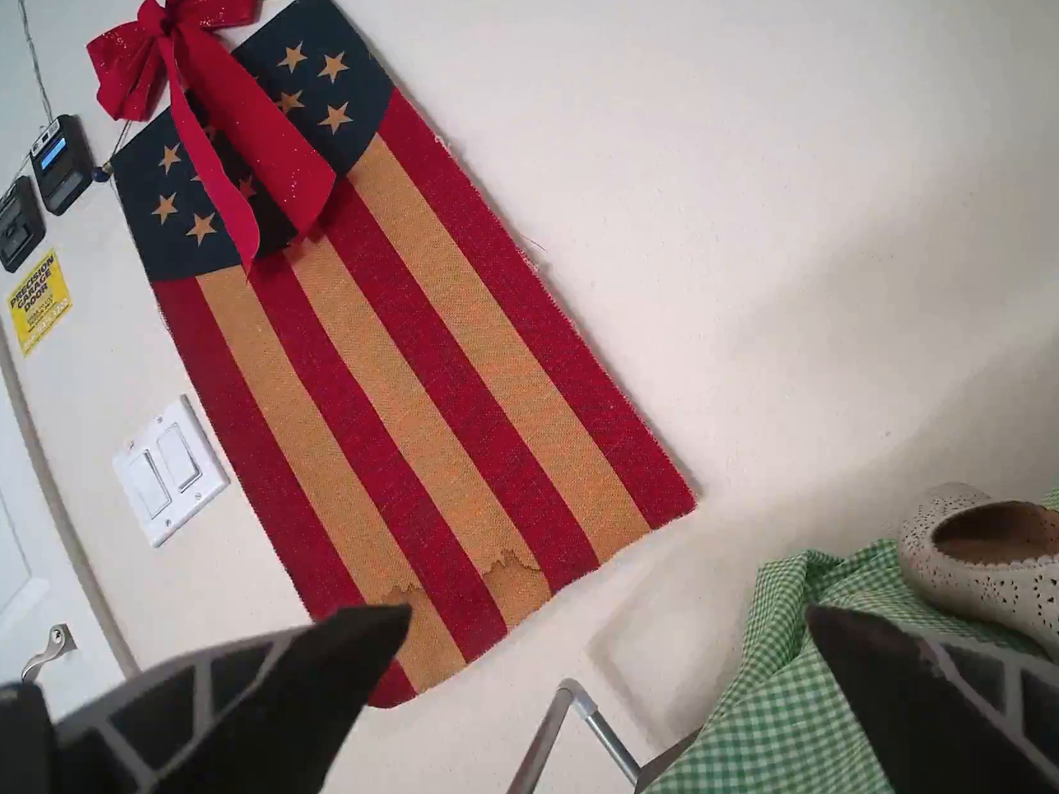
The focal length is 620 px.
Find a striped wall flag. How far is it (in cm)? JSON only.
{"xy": [434, 449], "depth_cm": 54.7}
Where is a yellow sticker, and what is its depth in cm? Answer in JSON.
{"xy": [37, 300], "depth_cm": 64.0}
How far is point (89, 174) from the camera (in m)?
0.641
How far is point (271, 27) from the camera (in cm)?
62.5
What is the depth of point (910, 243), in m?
0.516
